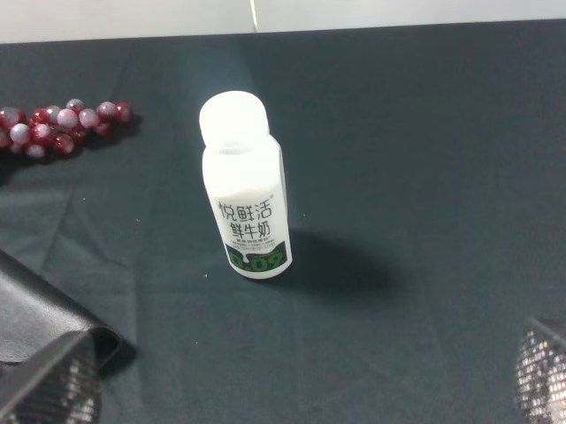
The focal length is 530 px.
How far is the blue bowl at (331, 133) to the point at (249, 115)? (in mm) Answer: I'd need a view that shows the blue bowl, and this one doesn't.
How far from the camera would you say the bottle is? (in mm) Answer: approximately 341 millimetres
Need depth of the point at (161, 65) from the camera. (in mm) Answer: approximately 630 millimetres
